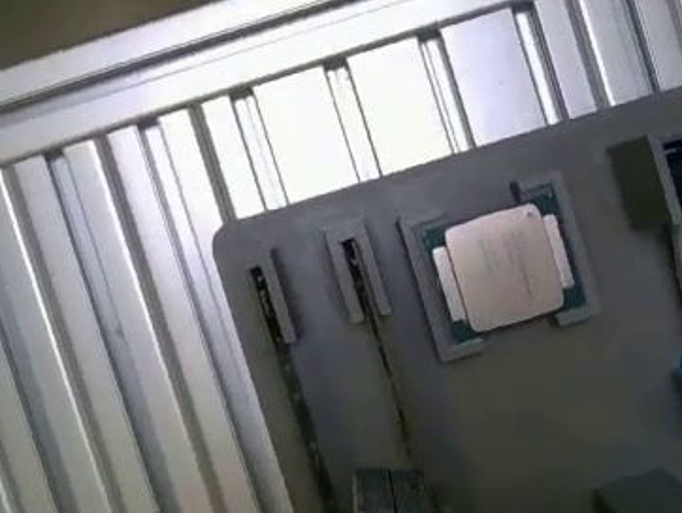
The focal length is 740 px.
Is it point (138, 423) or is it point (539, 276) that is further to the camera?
point (138, 423)

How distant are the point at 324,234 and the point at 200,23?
0.10 metres

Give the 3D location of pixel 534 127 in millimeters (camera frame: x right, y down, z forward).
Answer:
(78, -52, 300)

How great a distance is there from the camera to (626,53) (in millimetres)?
302

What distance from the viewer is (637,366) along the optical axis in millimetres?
295

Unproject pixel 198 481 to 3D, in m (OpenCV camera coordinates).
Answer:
(-0.059, 0.093, 0.303)

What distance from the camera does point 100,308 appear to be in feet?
1.00

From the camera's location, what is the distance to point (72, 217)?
11.97 inches

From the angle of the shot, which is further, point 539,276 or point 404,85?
point 404,85

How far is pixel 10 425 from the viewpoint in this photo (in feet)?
0.99

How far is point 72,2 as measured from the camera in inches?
45.72

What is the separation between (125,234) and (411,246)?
11.7 centimetres

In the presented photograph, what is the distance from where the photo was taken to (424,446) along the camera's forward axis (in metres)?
0.29

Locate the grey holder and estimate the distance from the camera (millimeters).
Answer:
(522, 425), 295 millimeters

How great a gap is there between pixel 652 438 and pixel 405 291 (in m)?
0.12

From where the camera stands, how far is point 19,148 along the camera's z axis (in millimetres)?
299

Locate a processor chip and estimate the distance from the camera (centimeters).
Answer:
(503, 266), 28.0 centimeters

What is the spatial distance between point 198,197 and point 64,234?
0.188 ft
